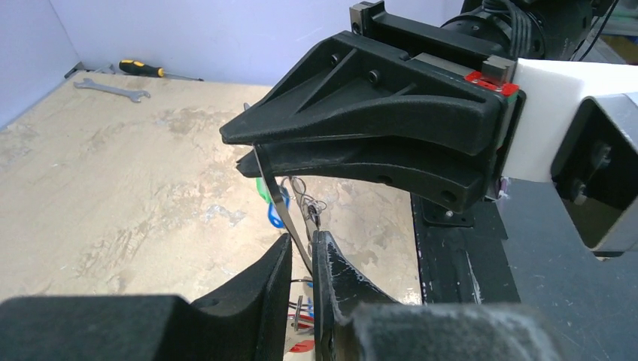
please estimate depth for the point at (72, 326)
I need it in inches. 1.3 in.
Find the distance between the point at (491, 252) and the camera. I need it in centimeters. 41.8 cm.
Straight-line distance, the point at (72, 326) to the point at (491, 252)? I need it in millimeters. 462 mm.
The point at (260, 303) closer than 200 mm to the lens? Yes.
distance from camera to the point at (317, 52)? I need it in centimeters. 16.9 cm.
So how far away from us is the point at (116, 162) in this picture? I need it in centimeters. 51.6 cm.
